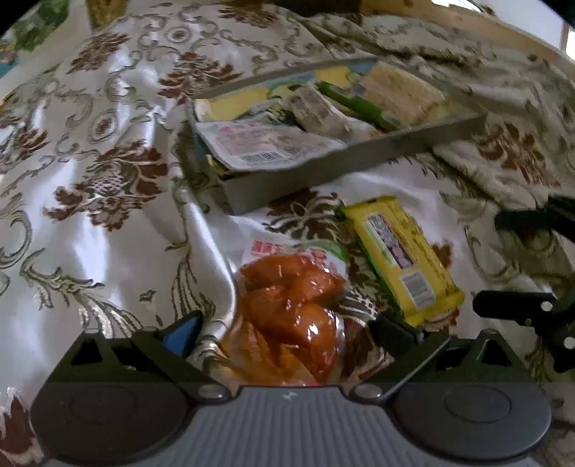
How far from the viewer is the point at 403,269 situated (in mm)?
169

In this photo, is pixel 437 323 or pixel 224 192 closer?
pixel 437 323

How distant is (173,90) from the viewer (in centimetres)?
38.3

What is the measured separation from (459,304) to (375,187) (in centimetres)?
12.4

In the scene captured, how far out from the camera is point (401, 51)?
399 millimetres

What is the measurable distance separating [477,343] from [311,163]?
172 millimetres

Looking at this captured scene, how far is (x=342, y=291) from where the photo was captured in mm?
156

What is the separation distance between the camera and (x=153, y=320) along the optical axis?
145 mm

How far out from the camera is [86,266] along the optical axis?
0.150m

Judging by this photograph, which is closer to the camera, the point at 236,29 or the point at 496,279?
the point at 496,279

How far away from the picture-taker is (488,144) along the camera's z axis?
0.869 ft

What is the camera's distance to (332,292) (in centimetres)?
14.7

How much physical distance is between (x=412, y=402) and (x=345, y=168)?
0.206 meters

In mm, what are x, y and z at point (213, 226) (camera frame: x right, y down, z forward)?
(-60, -17, 200)

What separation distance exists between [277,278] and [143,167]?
206mm

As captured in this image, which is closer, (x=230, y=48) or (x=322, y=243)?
(x=322, y=243)

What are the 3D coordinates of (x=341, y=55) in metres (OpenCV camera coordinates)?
(0.100, -0.386, 0.422)

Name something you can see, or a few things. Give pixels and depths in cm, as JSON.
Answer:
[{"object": "patterned bedspread", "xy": [90, 223], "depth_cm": 17.9}, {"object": "orange snack bag", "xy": [291, 313], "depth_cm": 12.5}]
